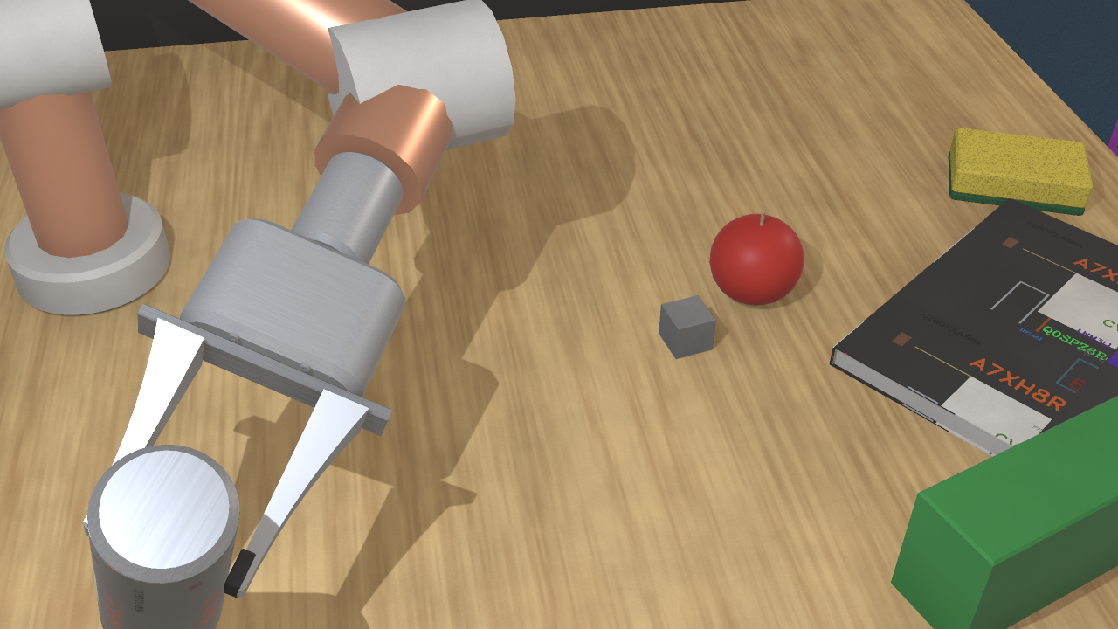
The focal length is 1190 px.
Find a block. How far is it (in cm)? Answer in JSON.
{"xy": [686, 327], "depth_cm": 73.7}
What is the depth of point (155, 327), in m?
0.531
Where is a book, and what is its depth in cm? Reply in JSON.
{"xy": [997, 331], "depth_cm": 74.9}
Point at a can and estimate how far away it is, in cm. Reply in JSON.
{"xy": [162, 539], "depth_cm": 42.6}
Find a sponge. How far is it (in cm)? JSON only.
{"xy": [1019, 170], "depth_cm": 86.8}
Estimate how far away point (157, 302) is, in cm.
79.2
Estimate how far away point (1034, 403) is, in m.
0.701
